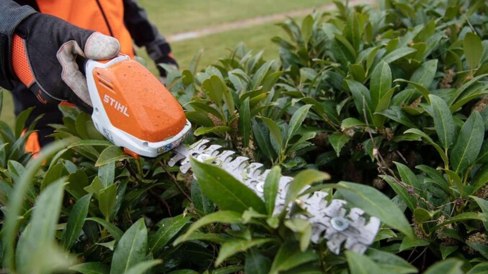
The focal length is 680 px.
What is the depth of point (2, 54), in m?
0.829
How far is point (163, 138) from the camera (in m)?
0.712
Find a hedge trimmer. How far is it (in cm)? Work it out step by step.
Position in the image: (168, 128)
Endpoints: (88, 79), (371, 243)
Span in the image = sqrt((371 - 88)**2 + (243 - 79)**2) = 327 px
Actual span ~ 34.0 cm
Depth = focal length * actual span / span in the image = 680 * 34.0 / 327 = 70.7 cm
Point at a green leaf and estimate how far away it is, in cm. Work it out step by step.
Position in the image: (20, 200)
Endpoints: (4, 261), (56, 141)
Span in the image = sqrt((56 - 4)**2 + (261 - 141)**2) = 131 px
Actual span ~ 9.9 cm
Depth = focal length * actual span / span in the image = 680 * 9.9 / 131 = 51.4 cm
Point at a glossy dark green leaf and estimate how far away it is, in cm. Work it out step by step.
Position in the image: (41, 226)
Endpoints: (23, 272), (60, 179)
Span in the image = sqrt((60 - 23)**2 + (272 - 179)**2) = 100 px
Actual span ~ 7.7 cm
Depth = focal length * actual span / span in the image = 680 * 7.7 / 100 = 52.4 cm
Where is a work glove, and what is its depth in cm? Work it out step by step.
Position in the image: (57, 58)
Endpoints: (13, 40), (113, 57)
Span in the image = sqrt((113 - 13)**2 + (57 - 40)**2) = 101 px
Actual span ~ 11.7 cm
Depth = focal length * actual span / span in the image = 680 * 11.7 / 101 = 78.8 cm
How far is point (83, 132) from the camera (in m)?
0.797
